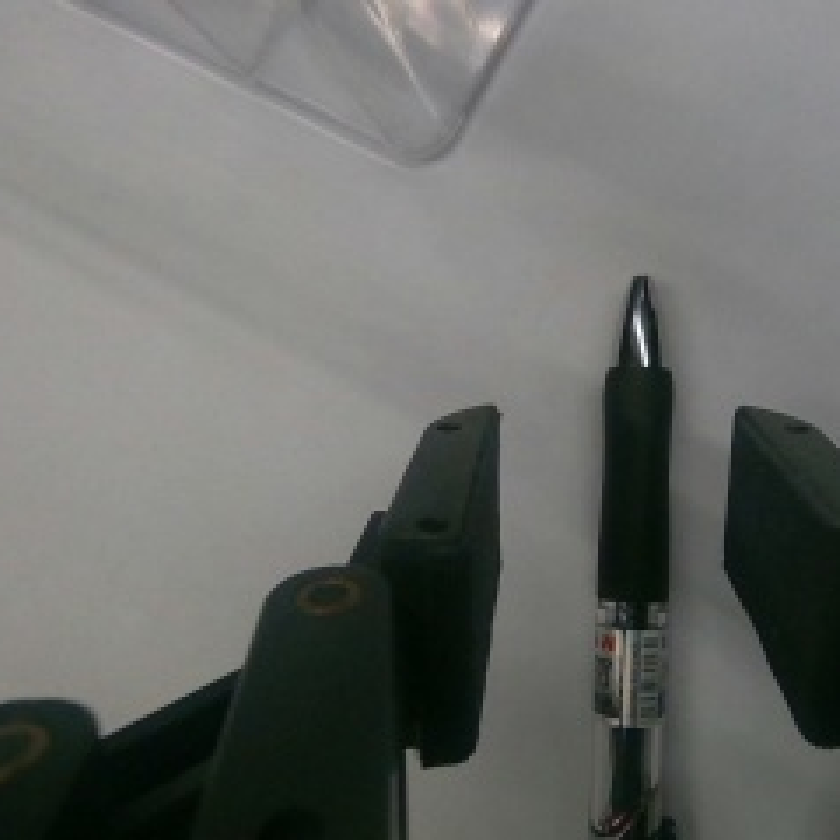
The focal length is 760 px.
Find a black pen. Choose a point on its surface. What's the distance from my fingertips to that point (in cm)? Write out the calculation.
Where the fingertips would meet: at (595, 464), depth ≈ 11.2 cm
Black pen: at (635, 393), depth ≈ 12.5 cm
Forward = object depth - fingertip depth = 12.5 - 11.2 = 1.3 cm
Right of the fingertips ≈ 0.8 cm
Down from the fingertips ≈ -1.1 cm
Total distance = sqrt(forward^2 + right^2 + down^2) = sqrt(1.3^2 + 0.8^2 + (-1.1)^2) = 1.9 cm
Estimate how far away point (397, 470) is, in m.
0.140
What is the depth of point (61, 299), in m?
0.152
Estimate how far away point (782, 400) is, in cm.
13.2
